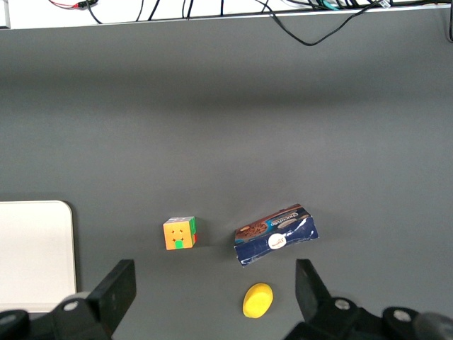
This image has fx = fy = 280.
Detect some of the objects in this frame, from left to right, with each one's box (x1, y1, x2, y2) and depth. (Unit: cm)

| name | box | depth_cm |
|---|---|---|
| rubik's cube | [164, 217, 197, 250] | 56.9 |
| yellow oval object | [243, 283, 273, 318] | 60.6 |

